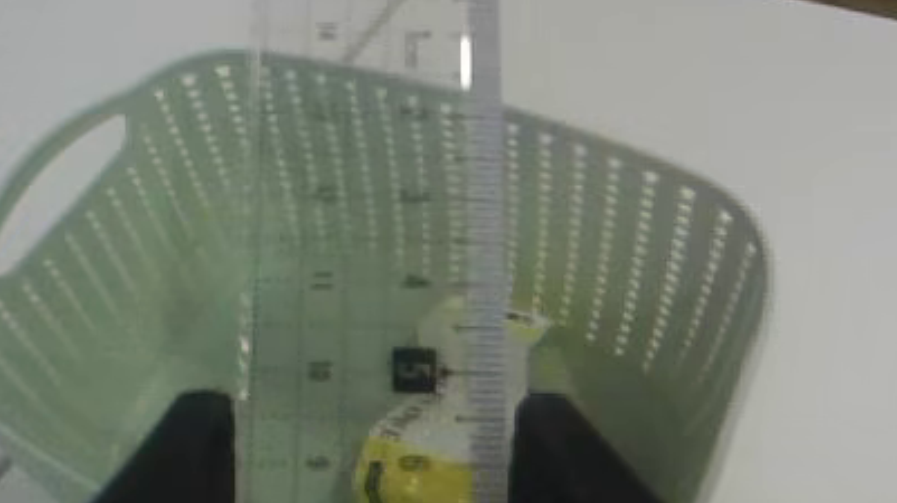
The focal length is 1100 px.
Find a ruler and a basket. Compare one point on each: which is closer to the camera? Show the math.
Ruler: pixel (379, 126), depth ≈ 13.1 cm
Basket: pixel (70, 349), depth ≈ 36.5 cm
Depths: 13.1 < 36.5
Closer to the camera: ruler
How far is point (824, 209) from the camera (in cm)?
42.0
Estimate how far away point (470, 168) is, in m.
0.132
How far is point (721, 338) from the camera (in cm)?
31.8
